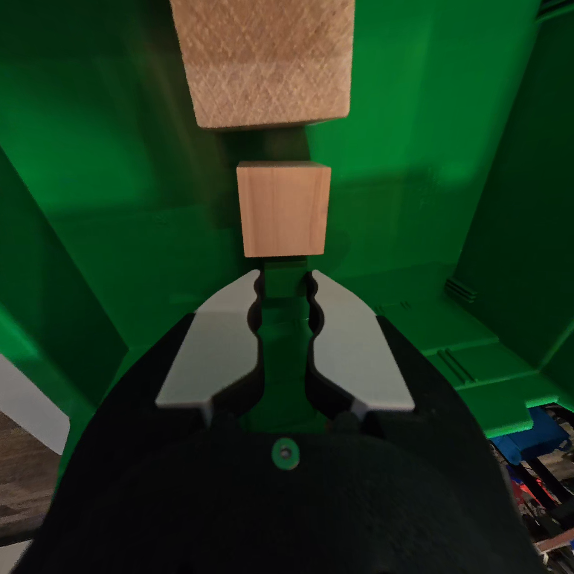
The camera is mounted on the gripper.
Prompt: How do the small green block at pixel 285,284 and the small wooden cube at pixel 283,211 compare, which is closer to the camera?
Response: small wooden cube

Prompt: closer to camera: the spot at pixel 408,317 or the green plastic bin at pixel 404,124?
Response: green plastic bin at pixel 404,124

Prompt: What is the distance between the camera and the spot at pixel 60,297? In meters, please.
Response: 0.132

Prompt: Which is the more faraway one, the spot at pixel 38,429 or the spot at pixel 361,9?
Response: spot at pixel 38,429

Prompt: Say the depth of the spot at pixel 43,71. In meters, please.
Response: 0.099

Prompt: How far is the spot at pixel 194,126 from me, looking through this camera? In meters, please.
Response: 0.117

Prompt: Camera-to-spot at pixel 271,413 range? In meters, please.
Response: 0.142

